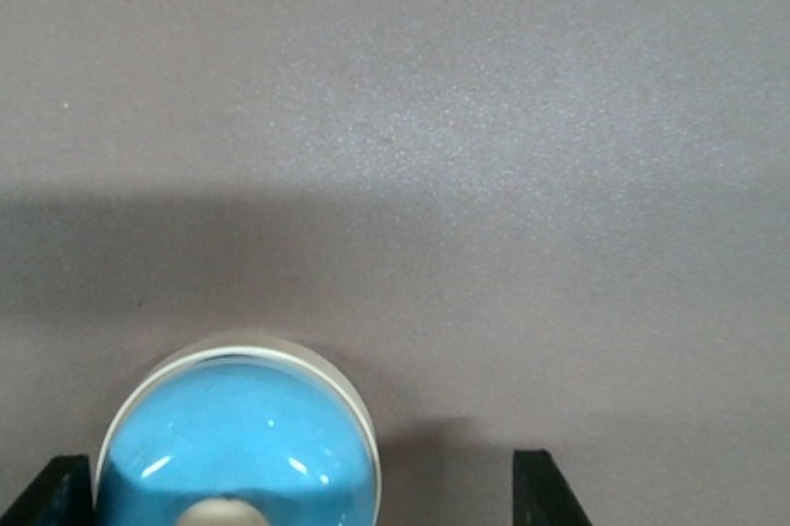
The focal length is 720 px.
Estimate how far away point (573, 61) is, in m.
0.17
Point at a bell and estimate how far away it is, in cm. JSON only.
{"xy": [239, 506], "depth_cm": 13.0}
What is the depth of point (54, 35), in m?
0.17
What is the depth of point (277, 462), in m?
0.14
